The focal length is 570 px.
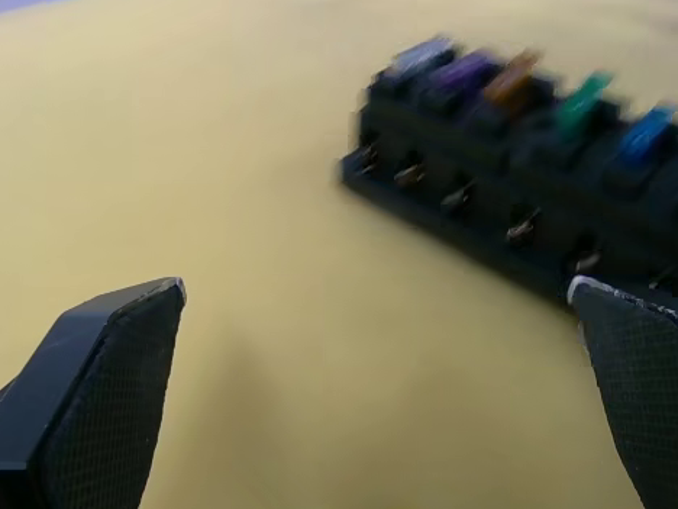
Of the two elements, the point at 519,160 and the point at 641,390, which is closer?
the point at 641,390

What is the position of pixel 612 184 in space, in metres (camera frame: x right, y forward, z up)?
(0.062, 0.131, 0.016)

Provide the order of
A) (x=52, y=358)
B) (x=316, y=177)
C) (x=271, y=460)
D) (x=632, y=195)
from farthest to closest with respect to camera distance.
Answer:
1. (x=316, y=177)
2. (x=632, y=195)
3. (x=271, y=460)
4. (x=52, y=358)

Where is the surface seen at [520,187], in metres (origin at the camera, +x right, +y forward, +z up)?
(0.045, 0.143, 0.017)

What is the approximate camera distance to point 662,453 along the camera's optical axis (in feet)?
0.25

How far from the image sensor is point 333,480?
3.92 inches

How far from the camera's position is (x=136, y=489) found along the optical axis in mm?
77

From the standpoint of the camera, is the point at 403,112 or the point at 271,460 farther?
the point at 403,112

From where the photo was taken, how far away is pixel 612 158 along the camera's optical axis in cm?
13.4

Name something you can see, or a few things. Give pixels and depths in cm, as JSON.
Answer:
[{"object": "small fuses", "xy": [580, 103], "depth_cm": 13.8}]

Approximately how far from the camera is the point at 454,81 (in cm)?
15.5

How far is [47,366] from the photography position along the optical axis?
0.07 metres

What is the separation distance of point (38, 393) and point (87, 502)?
0.045 feet

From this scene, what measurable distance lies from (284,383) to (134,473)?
43 mm

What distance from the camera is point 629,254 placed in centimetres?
13.1

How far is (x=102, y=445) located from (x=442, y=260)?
0.11 m

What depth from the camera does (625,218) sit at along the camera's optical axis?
0.425ft
